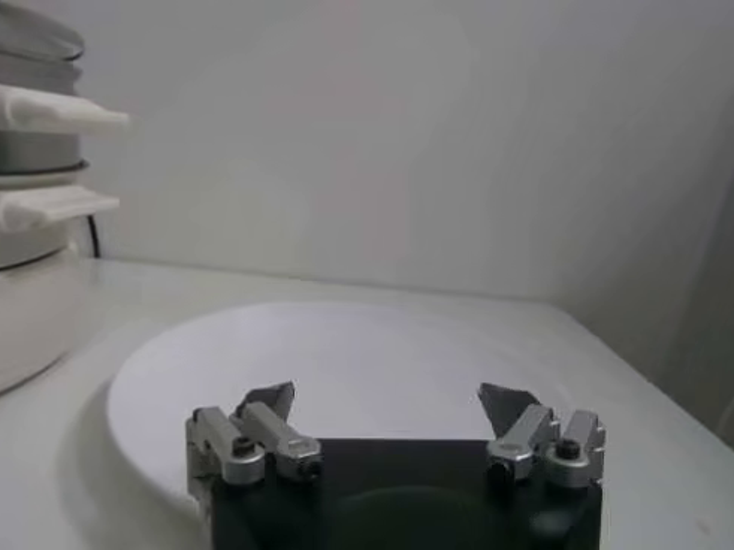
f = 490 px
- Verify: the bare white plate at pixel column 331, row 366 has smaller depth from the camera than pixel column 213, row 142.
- Yes.
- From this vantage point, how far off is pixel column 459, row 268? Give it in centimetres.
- 66.2 centimeters.
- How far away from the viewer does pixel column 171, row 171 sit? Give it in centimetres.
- 62.3 centimeters.
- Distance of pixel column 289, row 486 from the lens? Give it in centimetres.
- 14.0 centimeters.
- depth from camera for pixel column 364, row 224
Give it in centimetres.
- 64.4 centimeters.
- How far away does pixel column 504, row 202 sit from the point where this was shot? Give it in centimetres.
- 63.7 centimeters.
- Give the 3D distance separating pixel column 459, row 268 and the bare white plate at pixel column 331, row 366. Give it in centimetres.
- 30.6 centimeters.
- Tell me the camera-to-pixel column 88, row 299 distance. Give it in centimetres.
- 51.1 centimeters.
